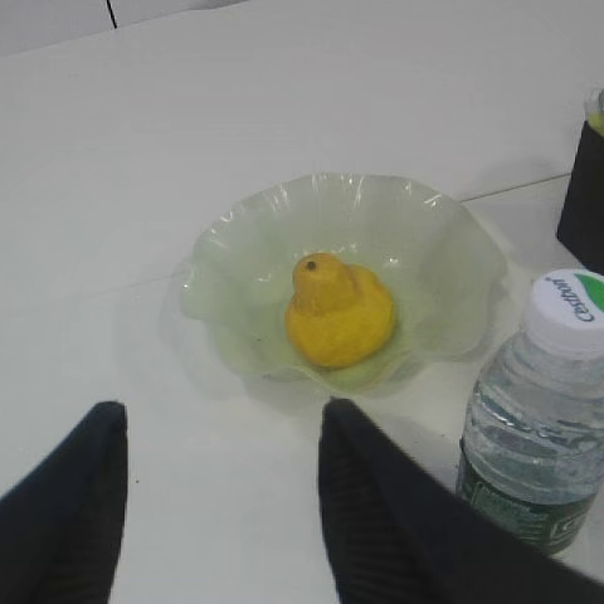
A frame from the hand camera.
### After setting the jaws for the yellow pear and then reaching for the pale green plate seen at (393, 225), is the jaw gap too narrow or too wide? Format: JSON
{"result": "too narrow"}

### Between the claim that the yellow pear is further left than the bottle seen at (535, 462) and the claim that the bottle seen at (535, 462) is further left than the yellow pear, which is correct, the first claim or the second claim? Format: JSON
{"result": "the first claim"}

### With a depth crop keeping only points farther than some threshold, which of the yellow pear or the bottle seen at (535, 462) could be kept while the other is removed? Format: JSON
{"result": "the yellow pear"}

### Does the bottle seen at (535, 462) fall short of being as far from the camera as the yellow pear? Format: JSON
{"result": "yes"}

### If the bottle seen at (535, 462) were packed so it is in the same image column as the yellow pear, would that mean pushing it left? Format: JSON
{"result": "yes"}

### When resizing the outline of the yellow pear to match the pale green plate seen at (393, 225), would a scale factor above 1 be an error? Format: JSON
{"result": "no"}

